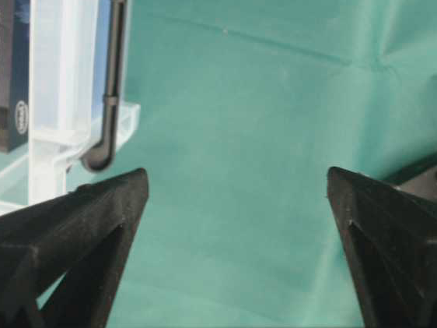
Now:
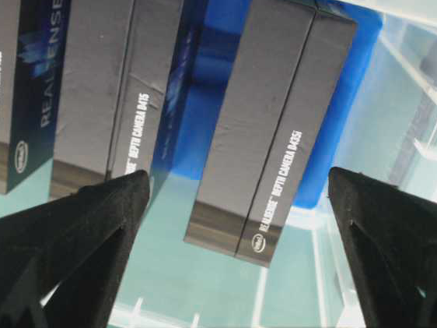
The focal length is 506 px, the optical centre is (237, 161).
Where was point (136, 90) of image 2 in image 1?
out of view
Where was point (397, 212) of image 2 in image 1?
on the gripper
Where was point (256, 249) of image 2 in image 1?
out of view
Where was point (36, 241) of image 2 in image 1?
on the gripper
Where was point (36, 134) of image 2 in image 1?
out of view
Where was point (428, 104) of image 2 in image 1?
out of view
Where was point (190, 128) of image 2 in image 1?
out of view
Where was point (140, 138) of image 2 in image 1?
out of view
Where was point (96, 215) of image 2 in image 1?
on the gripper
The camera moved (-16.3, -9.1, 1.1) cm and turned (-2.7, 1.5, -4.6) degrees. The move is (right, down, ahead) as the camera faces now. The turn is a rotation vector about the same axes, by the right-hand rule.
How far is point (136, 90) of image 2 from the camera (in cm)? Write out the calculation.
In image 1: out of view, so can't triangulate
Depth ≈ 26.0 cm
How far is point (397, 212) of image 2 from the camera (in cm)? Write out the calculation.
In image 1: it moves with the camera, so can't triangulate
Depth ≈ 10.9 cm
